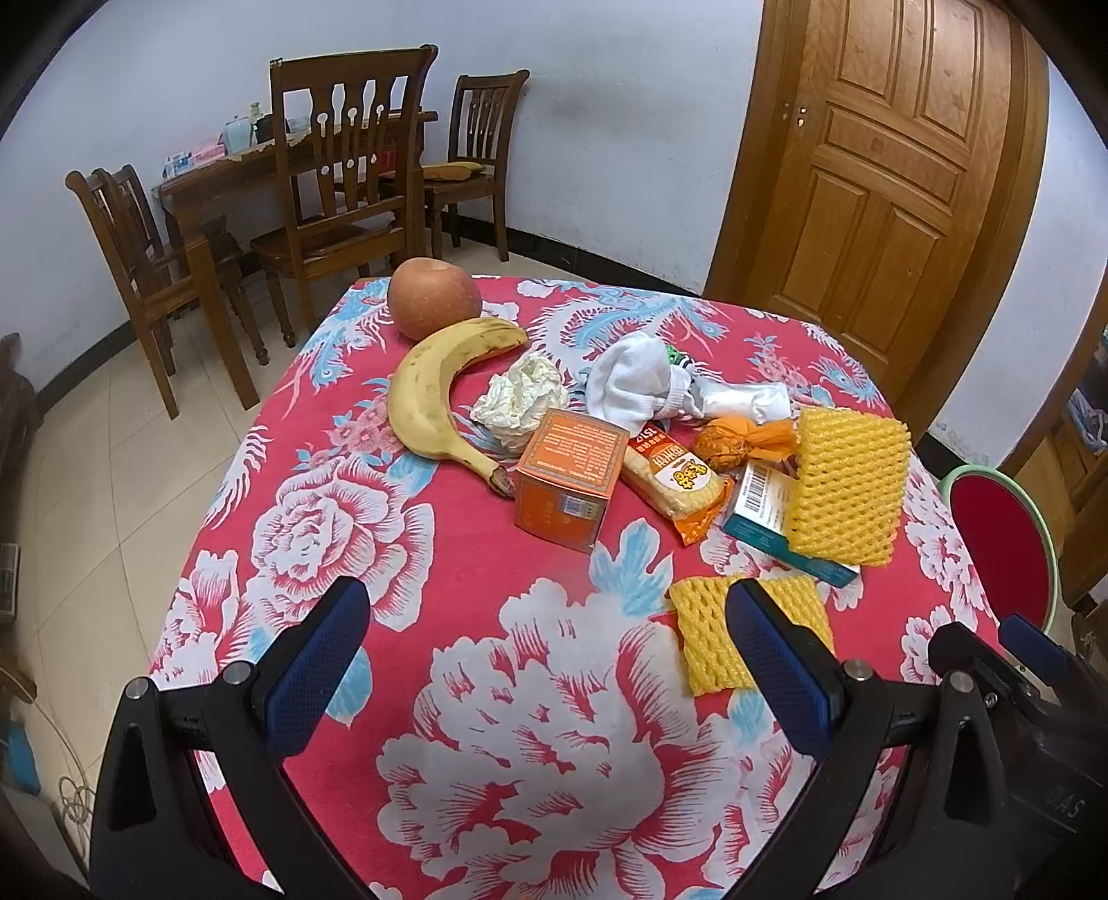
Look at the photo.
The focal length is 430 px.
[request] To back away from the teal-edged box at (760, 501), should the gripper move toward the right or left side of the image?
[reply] Left.
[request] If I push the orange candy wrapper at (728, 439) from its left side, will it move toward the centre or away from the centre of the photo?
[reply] Away from the centre.
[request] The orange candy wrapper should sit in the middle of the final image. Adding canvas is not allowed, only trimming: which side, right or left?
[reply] Left.
